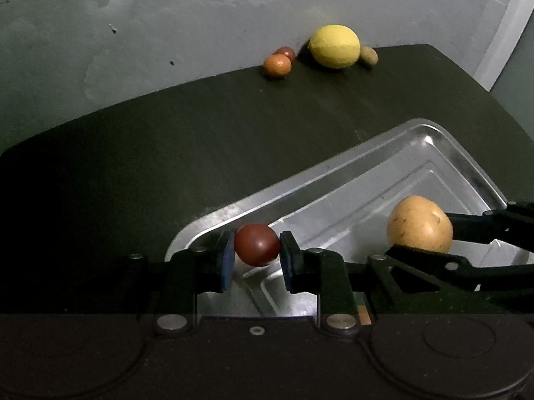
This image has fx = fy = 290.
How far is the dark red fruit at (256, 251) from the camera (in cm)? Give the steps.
True span: about 2.1 cm
Edge pixels: (256, 223), (256, 267)
Apparent span = 267 - 223 = 44 px
Distance = focal length * true span / apparent span = 290 * 2.1 / 44 = 13.8 cm
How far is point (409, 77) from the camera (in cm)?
33.2
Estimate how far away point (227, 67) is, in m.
0.29
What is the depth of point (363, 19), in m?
0.32
